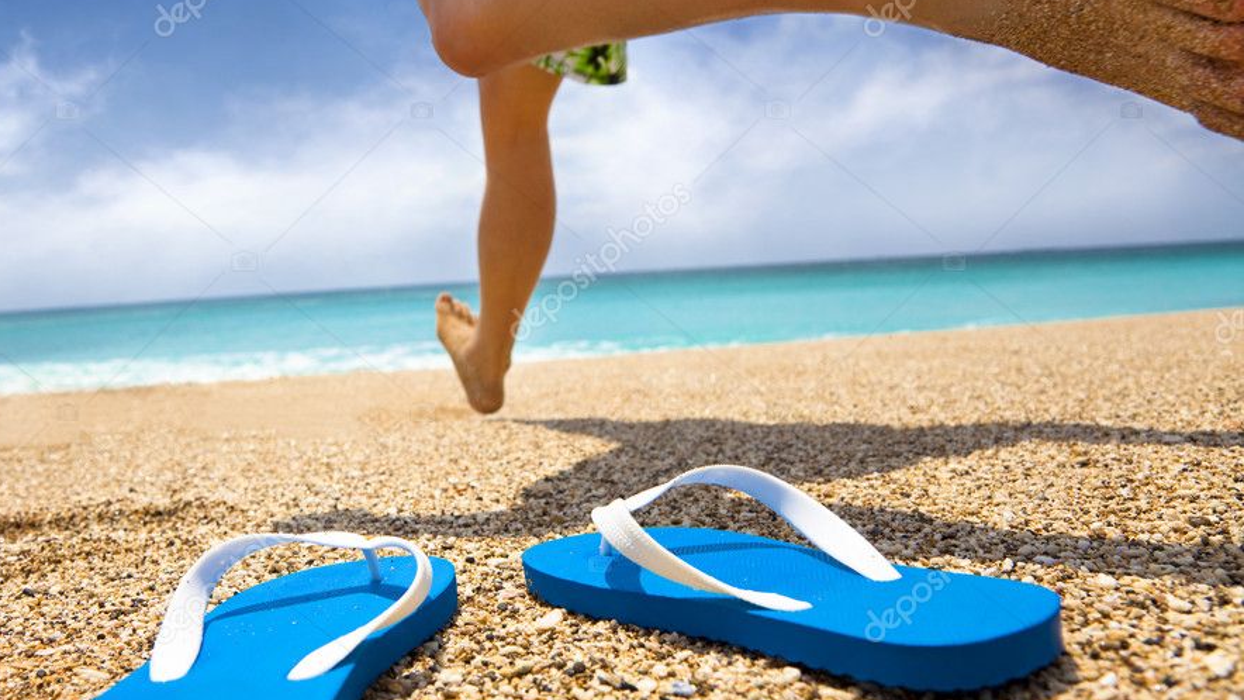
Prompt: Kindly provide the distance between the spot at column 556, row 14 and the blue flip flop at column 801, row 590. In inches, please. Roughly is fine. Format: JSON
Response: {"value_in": 13}

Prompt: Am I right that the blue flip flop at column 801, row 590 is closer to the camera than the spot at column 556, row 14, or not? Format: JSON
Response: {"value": true}

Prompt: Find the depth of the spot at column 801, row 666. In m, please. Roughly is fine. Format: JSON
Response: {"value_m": 0.41}

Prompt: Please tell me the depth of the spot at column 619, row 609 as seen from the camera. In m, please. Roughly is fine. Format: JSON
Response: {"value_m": 0.46}

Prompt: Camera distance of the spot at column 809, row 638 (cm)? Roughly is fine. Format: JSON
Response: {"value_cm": 41}

